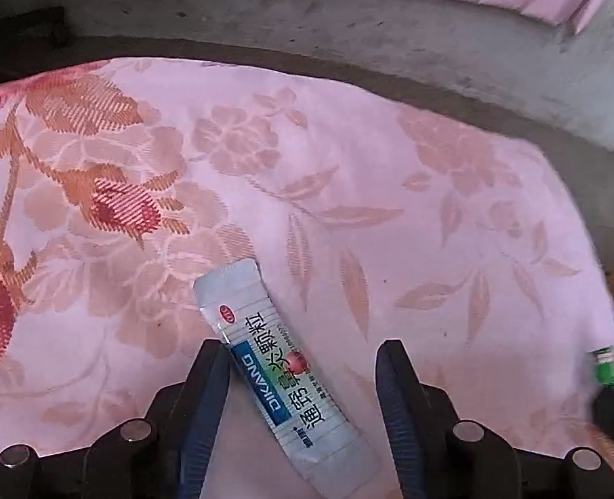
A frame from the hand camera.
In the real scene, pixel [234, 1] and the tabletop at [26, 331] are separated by 95.2 cm, point to point.
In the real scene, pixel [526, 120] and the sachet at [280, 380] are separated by 148.4 cm, point to point.
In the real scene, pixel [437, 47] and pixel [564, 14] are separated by 38.5 cm, point to point.
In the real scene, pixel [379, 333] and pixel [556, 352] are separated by 8.5 cm, point to point.
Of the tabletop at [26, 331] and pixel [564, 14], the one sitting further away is pixel [564, 14].
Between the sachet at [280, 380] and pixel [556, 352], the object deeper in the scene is pixel [556, 352].
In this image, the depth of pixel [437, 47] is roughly 101.5 cm.
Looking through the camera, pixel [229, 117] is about 15.5 cm away.
